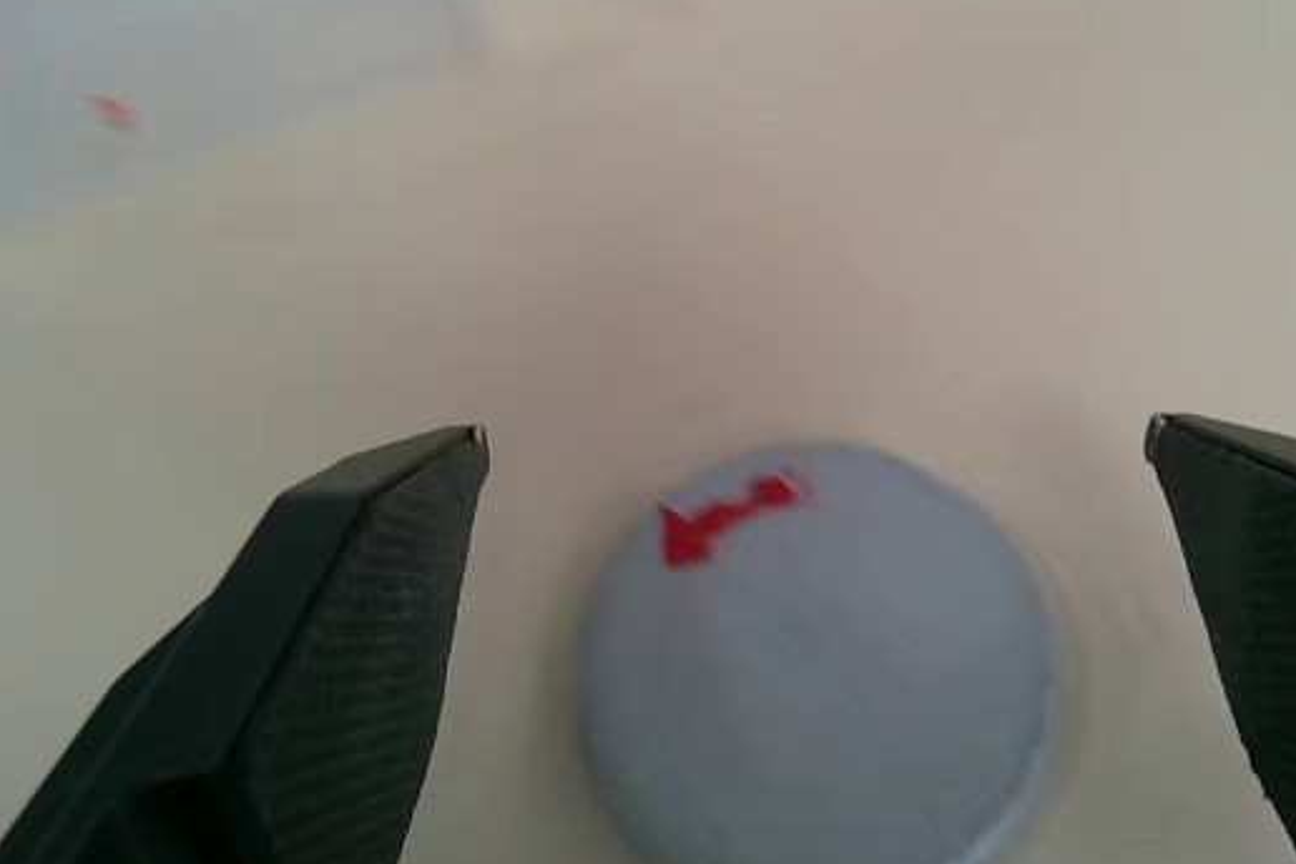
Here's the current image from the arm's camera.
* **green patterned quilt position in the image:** No green patterned quilt in this image
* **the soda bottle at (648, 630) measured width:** Not in frame
